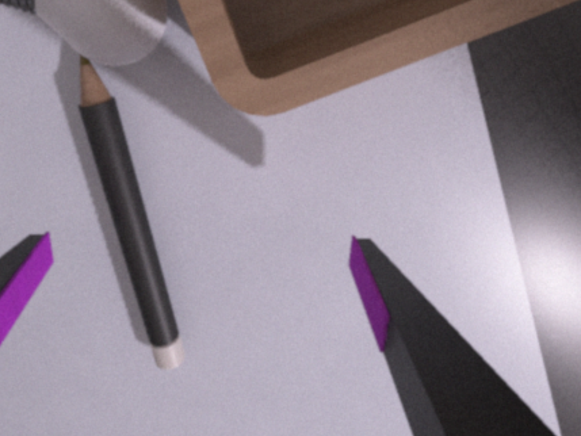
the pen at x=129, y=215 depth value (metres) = 0.151
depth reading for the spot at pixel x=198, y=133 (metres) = 0.153
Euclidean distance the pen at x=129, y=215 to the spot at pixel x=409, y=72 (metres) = 0.097
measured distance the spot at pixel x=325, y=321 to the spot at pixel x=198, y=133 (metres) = 0.085
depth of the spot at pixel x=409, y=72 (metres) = 0.152
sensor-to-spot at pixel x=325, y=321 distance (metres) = 0.190
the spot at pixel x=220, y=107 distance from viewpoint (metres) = 0.150
